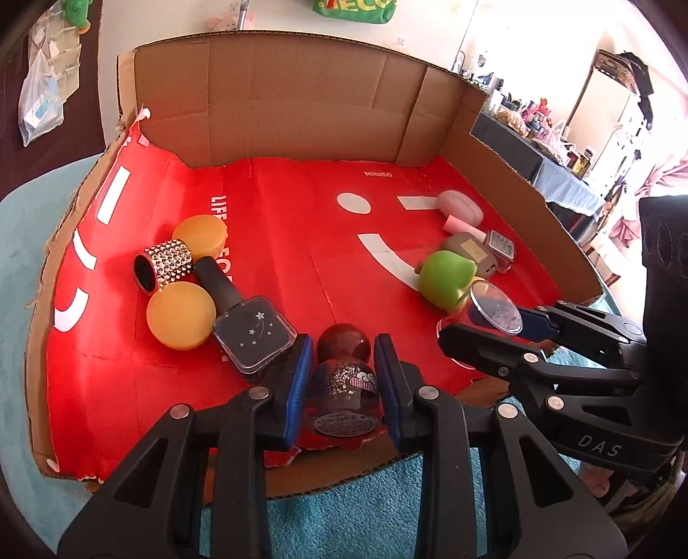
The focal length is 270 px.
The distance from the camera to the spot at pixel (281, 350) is 114 millimetres.
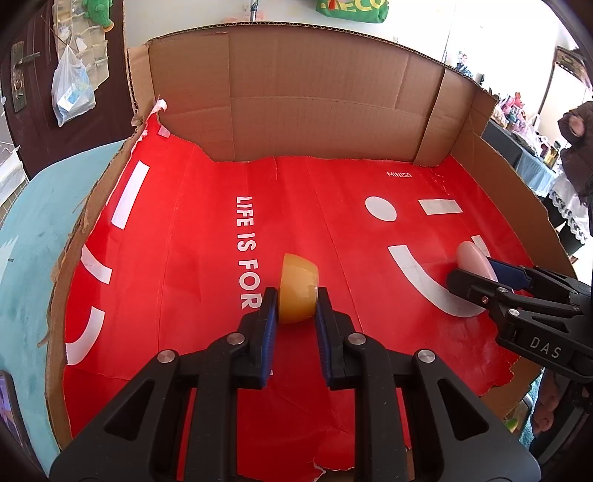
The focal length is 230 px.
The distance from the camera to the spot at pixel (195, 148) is 188 millimetres.
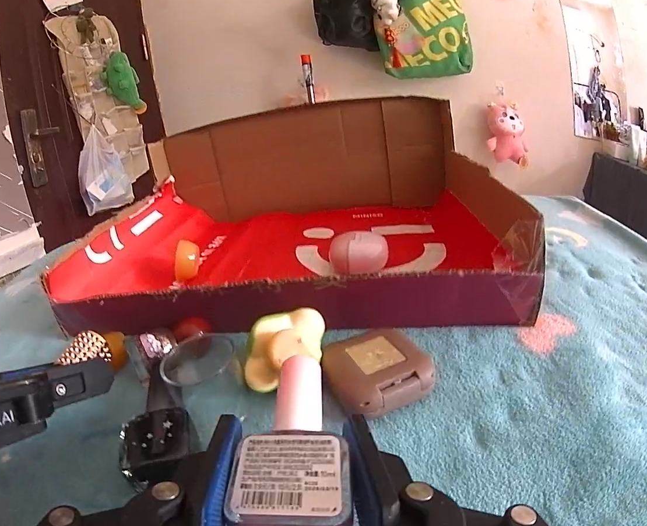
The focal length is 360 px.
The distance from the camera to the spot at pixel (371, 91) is 1261 millimetres.
